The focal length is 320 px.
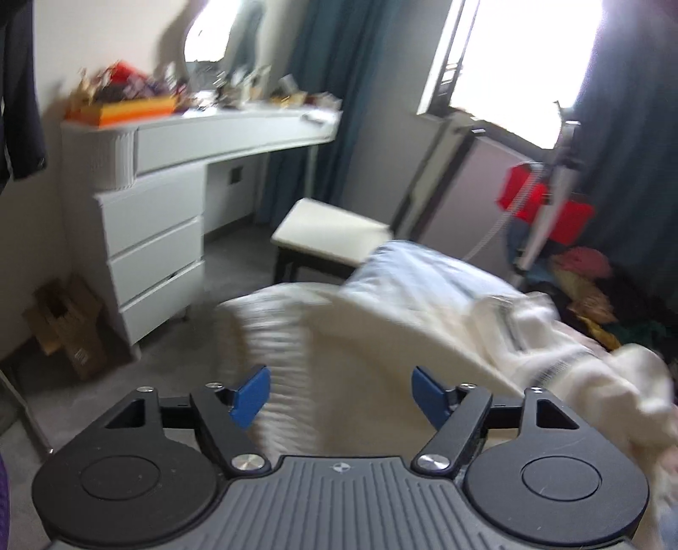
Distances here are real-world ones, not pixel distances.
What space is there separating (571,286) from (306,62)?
168.1 cm

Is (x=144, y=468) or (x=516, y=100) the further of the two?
(x=516, y=100)

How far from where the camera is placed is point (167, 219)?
0.786 meters

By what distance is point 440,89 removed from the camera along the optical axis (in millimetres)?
1350

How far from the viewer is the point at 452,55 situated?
121.4cm

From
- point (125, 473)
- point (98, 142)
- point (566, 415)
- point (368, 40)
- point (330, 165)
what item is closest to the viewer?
point (125, 473)

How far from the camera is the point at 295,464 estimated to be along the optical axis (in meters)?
0.063

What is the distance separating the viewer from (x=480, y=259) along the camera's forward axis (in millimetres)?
1471

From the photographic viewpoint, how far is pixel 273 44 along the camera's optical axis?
1.191 m

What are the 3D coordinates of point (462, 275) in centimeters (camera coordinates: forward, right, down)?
(55.5, 22.3, -3.4)

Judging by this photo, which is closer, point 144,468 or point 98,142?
point 144,468

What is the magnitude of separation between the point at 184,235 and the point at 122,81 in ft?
1.751

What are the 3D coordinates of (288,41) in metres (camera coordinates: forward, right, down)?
(1.255, -0.288, -1.343)

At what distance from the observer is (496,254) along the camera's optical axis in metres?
1.426

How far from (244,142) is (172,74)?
412mm

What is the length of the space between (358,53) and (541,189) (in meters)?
1.090

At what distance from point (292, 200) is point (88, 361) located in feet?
4.376

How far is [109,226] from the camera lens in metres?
0.601

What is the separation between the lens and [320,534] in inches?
1.73

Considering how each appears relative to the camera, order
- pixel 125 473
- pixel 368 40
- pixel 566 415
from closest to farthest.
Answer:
pixel 125 473 → pixel 566 415 → pixel 368 40

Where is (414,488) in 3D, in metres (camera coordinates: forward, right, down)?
(0.054, 0.015, 0.040)

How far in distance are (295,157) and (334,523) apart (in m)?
1.751

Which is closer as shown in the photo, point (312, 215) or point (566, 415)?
point (566, 415)
